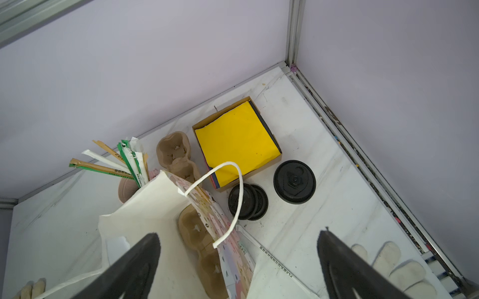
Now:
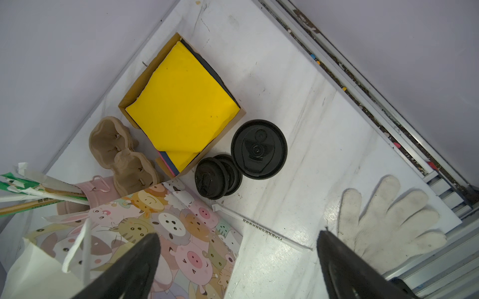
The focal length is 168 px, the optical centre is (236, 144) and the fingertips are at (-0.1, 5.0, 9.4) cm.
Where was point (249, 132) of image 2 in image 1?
[290, 166]
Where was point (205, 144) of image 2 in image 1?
[247, 171]
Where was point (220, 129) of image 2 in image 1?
[261, 164]
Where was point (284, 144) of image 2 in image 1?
[314, 182]
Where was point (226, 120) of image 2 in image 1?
[267, 159]
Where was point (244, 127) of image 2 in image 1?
[287, 162]
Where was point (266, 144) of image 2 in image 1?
[302, 177]
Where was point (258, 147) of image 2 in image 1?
[296, 177]
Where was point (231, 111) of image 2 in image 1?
[273, 154]
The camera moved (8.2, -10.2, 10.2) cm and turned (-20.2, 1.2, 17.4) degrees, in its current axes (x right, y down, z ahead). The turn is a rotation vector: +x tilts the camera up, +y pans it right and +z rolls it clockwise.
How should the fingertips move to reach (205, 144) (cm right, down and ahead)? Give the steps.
In image 1: (247, 171)
Lens distortion: small
With the camera's turn undone = (247, 171) rotated by (20.2, -1.2, -17.4) degrees = (242, 108)
Disparity in x = 242 − 205 = 37 px
Pixels from centre = 242 − 236 = 6 px
Depth = (focal length × move right − pixels from centre × move ahead) / disparity = (168 × 8.2 − 6 × 10.2) / 37 = (1377.6 − 61.2) / 37 = 1316.4 / 37 = 35.6 cm
Right of the camera = (x − centre x) × depth / focal length = (205 − 236) × 35.6 / 168 = -6.6 cm
Down from the camera = (y − centre y) × depth / focal length = (144 − 144) × 35.6 / 168 = 0.0 cm
From the fingertips = (right, down, depth) − fingertips = (-6.6, 0.0, 35.6) − (-0.1, 5.0, 9.4) = (-6.5, -5.0, 26.2) cm
Is that point where the fingertips would close? no
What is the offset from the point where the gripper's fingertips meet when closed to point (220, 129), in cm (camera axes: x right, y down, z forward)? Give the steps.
In image 1: (261, 164)
Lens distortion: small
With the camera's turn undone = (261, 164) rotated by (20.2, -1.2, -17.4) degrees = (254, 97)
Disparity in x = 254 − 220 = 34 px
Pixels from centre = 254 − 236 = 18 px
Depth = (focal length × move right − pixels from centre × move ahead) / disparity = (168 × 8.2 − 18 × 10.2) / 34 = (1377.6 − 183.6) / 34 = 1194 / 34 = 35.1 cm
Right of the camera ≈ -3.5 cm
Down from the camera ≈ -3.0 cm
From the fingertips = (right, down, depth) − fingertips = (-3.5, -3.0, 35.1) − (-0.1, 5.0, 9.4) = (-3.4, -8.0, 25.7) cm
Is that point where the fingertips would close? no
